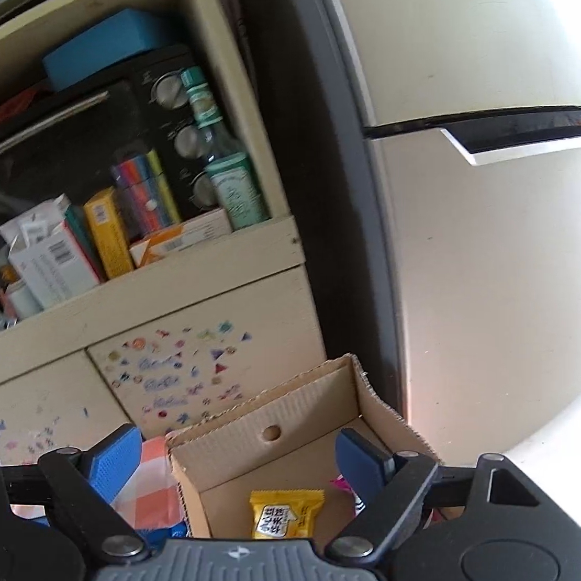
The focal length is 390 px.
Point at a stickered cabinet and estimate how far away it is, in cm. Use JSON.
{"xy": [166, 372], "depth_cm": 46.3}
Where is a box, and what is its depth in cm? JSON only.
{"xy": [302, 398], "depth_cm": 36.0}
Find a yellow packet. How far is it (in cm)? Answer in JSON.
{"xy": [286, 513], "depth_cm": 31.0}
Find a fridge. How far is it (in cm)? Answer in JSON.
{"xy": [485, 246], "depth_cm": 33.3}
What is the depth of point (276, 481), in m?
0.361
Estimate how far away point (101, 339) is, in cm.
42.6
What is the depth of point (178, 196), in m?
0.446
